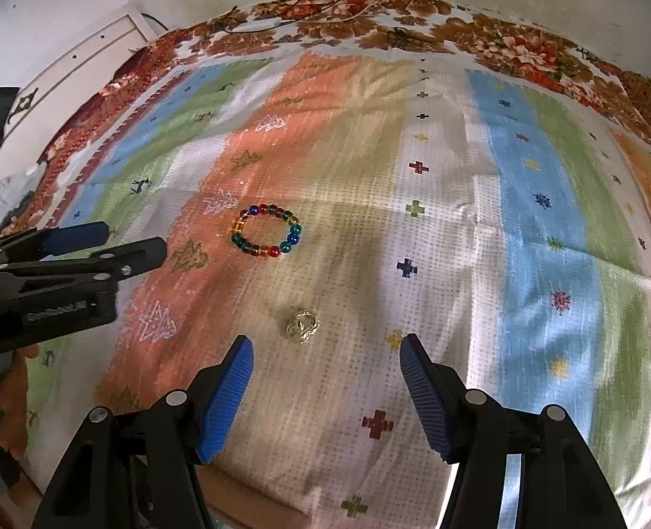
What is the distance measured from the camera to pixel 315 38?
537 millimetres

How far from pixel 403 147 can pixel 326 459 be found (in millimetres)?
297

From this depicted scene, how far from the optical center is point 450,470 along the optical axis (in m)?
0.136

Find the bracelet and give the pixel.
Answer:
(266, 238)

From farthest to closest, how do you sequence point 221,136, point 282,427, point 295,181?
point 221,136 > point 295,181 > point 282,427

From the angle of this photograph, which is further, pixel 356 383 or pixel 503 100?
pixel 503 100

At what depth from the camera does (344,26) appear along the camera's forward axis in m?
0.541

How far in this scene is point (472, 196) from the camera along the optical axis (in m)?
0.239

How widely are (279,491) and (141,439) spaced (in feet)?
0.432

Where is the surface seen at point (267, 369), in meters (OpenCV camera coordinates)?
(-0.040, 0.073, 0.190)

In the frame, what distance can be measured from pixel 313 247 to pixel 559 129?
43.9cm

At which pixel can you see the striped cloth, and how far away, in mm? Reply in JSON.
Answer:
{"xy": [450, 245], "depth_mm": 223}

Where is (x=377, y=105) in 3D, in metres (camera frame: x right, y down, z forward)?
(0.069, -0.216, 0.346)

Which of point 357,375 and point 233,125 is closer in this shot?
point 357,375

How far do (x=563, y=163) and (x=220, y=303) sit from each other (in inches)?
16.93

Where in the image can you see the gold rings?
(302, 327)

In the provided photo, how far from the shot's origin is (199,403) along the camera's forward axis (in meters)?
0.074

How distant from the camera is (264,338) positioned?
202 mm

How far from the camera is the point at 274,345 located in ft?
0.650

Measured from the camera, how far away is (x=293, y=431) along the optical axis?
0.166 metres
